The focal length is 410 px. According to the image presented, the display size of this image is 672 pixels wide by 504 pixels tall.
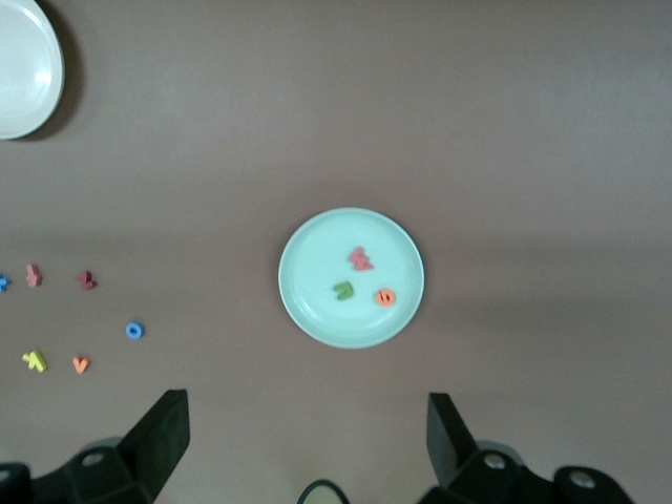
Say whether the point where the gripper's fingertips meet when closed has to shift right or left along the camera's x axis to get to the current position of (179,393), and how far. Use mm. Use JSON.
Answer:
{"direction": "left", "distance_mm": 46}

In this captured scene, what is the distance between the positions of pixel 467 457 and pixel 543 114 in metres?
0.516

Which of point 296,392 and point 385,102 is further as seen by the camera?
point 296,392

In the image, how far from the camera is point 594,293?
1.837ft

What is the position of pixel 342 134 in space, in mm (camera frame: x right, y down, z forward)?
(5, -157, 536)

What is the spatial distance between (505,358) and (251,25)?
57.3 cm

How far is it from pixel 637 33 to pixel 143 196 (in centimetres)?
67.0

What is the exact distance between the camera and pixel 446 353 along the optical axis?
0.595 meters

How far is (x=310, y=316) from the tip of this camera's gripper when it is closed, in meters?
0.427

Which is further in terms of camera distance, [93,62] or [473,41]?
[93,62]

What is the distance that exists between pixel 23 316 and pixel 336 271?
0.500 metres

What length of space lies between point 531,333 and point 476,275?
12.0cm

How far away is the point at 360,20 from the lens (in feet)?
1.649

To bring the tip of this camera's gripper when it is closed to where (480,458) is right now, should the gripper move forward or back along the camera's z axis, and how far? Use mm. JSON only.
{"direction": "back", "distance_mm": 58}

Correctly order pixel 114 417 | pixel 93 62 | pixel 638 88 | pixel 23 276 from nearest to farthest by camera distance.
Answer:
pixel 638 88
pixel 93 62
pixel 23 276
pixel 114 417

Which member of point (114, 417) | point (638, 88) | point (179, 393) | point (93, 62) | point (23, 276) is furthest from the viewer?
point (114, 417)

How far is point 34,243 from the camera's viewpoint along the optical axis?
602 mm

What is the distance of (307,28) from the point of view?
0.509m

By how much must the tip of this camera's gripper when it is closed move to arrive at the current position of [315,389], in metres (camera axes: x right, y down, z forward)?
(-0.025, 0.149, 0.462)

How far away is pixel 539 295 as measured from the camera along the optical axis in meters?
0.566

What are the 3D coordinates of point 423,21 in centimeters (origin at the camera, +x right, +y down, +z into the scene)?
(10.5, -28.7, 49.8)

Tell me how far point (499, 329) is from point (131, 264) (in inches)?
21.47

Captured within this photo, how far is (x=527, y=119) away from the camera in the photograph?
20.28 inches

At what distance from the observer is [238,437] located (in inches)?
25.80

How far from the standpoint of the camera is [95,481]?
0.098 meters

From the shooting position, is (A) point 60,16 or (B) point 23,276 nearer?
(A) point 60,16

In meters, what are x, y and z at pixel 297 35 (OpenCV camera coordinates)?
(-0.052, -0.277, 0.511)
